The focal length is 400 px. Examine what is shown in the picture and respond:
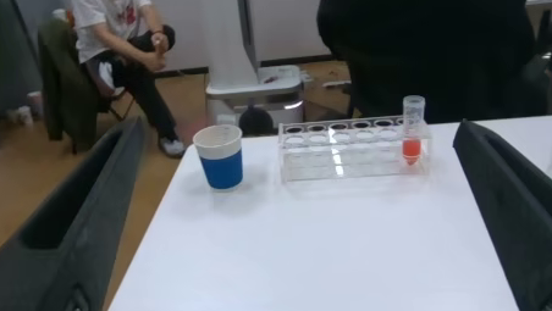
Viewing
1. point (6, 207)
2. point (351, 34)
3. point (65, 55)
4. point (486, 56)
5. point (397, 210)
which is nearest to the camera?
point (397, 210)

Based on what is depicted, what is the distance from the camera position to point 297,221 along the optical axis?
1.856ft

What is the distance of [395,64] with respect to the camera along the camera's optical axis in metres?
1.068

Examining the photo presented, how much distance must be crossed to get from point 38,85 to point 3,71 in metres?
0.264

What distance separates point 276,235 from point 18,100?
3281 mm

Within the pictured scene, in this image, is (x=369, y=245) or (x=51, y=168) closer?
(x=369, y=245)

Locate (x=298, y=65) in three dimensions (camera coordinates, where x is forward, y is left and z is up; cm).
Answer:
(367.8, -21.0, 84.5)

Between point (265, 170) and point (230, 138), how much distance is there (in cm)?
9.4

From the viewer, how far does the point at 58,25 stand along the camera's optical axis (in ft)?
7.318

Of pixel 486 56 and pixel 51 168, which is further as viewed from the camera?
pixel 51 168

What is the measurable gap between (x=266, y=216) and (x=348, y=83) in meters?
2.634

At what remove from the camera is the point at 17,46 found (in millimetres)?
2857

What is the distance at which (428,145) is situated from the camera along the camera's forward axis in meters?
0.653

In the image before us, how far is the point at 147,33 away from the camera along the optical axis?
213.4 centimetres

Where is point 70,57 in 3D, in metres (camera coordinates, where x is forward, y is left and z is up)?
(2.192, 1.172, 0.557)

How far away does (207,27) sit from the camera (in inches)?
84.77

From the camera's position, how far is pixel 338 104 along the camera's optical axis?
277.2 centimetres

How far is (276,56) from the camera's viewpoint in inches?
144.43

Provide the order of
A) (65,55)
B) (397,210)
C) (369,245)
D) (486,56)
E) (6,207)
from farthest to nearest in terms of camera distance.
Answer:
(65,55) → (6,207) → (486,56) → (397,210) → (369,245)

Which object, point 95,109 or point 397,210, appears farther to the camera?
point 95,109

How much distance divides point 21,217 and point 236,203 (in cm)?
175.4

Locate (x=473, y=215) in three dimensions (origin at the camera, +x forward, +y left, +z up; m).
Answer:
(0.541, -0.267, -0.081)

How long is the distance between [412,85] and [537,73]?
0.331m
